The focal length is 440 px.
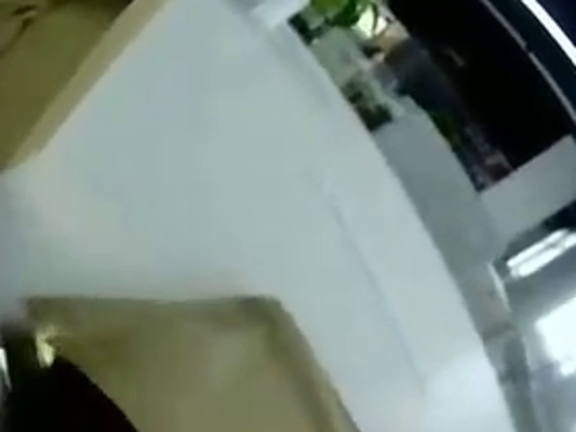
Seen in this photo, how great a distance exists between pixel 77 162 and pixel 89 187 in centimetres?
1.6

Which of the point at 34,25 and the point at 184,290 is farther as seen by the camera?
the point at 184,290

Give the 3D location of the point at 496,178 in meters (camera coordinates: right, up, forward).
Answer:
(2.769, 0.545, 5.304)

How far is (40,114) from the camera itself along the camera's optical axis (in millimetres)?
143

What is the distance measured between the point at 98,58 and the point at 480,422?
71.6cm

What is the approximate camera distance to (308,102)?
2.403 ft

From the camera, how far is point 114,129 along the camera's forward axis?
9.52 inches

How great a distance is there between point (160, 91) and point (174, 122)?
1.37 inches

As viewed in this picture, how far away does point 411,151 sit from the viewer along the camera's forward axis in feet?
3.906

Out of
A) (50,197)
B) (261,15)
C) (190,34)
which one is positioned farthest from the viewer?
(261,15)

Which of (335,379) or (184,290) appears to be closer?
(184,290)

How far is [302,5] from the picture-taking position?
0.901 meters

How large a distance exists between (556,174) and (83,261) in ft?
20.071

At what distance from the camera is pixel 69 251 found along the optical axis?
0.547 ft

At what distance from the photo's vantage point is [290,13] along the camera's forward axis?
91.4 centimetres

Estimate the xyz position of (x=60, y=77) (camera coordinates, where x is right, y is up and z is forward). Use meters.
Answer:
(-0.077, 0.052, 0.135)

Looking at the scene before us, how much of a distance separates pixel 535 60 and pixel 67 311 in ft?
19.197

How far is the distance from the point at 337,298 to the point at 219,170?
145 mm

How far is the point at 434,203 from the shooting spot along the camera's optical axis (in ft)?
3.760

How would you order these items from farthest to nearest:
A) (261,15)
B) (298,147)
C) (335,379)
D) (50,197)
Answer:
(261,15) → (298,147) → (335,379) → (50,197)

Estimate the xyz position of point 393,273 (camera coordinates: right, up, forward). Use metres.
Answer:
(0.140, -0.072, 0.561)

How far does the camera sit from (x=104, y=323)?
0.464ft

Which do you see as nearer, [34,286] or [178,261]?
[34,286]
